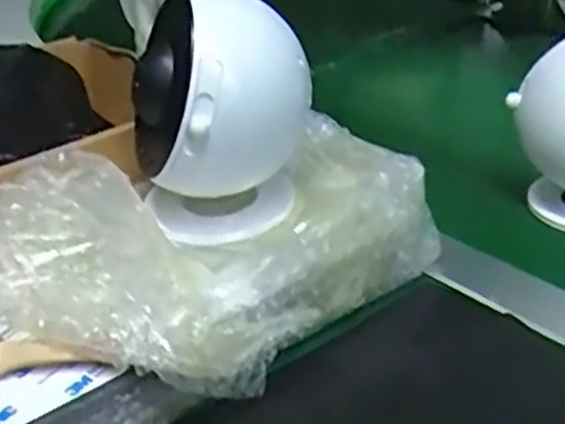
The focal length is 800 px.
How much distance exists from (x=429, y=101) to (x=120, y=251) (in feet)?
2.46

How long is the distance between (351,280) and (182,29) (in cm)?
15.4

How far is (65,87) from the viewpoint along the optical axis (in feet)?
1.68

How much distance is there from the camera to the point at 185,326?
1.116ft

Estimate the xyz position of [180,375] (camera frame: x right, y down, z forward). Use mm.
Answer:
(-42, 67, 328)

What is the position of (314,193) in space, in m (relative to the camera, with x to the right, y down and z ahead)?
(0.018, -0.010, 0.450)

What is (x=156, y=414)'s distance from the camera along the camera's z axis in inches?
14.57

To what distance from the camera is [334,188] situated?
0.44 m

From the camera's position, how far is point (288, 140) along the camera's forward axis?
1.374 ft

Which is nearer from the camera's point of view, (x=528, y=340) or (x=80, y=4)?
(x=528, y=340)

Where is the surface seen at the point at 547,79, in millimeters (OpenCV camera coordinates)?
(157, -79, 484)

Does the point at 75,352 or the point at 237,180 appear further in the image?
the point at 237,180

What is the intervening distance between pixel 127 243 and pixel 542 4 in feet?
2.19

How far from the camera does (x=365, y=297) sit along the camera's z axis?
436 mm

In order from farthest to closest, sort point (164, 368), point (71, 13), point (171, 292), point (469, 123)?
point (71, 13) > point (469, 123) > point (171, 292) > point (164, 368)

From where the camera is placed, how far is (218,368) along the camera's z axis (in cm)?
33.0

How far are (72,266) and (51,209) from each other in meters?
0.05

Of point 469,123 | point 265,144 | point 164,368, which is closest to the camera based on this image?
point 164,368

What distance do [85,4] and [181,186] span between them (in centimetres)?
99.0

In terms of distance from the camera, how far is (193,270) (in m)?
0.40

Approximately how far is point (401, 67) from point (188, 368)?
2.553 feet

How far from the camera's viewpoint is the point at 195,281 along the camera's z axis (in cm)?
39.2
